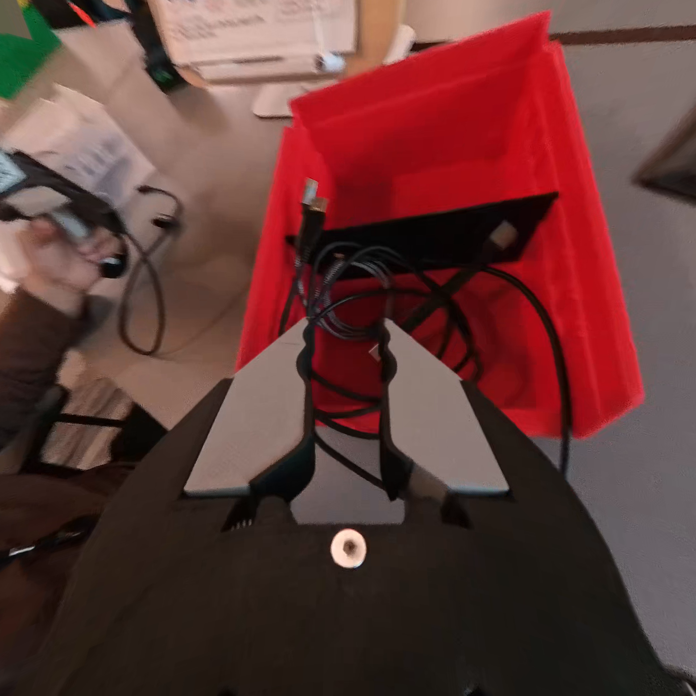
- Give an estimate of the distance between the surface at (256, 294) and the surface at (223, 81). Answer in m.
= 0.350
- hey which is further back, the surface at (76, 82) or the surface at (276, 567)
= surface at (76, 82)
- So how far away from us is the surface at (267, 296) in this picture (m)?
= 0.221
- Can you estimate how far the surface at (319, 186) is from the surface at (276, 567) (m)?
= 0.337
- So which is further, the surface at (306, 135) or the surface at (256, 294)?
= surface at (306, 135)
